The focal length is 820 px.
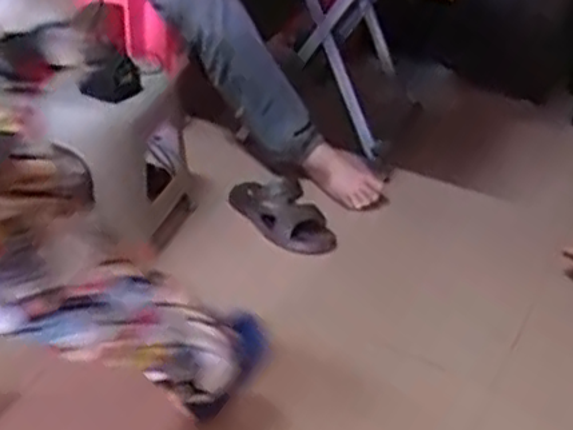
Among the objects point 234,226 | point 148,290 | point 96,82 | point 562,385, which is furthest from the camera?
point 234,226

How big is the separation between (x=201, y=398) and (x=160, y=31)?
885mm

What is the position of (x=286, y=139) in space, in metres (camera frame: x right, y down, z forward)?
(0.000, -0.153, 1.666)

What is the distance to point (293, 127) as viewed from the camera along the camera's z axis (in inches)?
65.25

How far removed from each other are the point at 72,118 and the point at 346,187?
589mm

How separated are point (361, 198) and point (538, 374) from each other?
1.574ft

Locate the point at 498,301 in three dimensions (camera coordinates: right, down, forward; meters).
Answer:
(0.404, 0.164, 1.561)

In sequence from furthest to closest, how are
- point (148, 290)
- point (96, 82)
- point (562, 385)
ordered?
point (562, 385) > point (96, 82) > point (148, 290)

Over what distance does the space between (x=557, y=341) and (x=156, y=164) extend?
82.4 cm

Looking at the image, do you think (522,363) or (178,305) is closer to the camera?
(178,305)

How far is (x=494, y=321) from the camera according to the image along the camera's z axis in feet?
5.108

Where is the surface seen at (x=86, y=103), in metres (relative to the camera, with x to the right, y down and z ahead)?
(-0.320, -0.178, 1.311)

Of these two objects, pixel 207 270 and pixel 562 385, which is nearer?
pixel 562 385

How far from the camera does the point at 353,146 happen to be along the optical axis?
1.710 m

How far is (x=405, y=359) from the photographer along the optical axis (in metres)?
1.594

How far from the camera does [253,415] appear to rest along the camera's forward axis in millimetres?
1372

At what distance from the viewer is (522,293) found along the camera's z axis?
5.059 feet

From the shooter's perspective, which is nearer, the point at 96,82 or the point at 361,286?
the point at 96,82

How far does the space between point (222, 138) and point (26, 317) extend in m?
1.005

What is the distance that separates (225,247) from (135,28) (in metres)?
0.495

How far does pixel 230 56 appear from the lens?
1.601m

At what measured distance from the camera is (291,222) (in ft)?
5.083

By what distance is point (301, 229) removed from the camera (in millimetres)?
1535
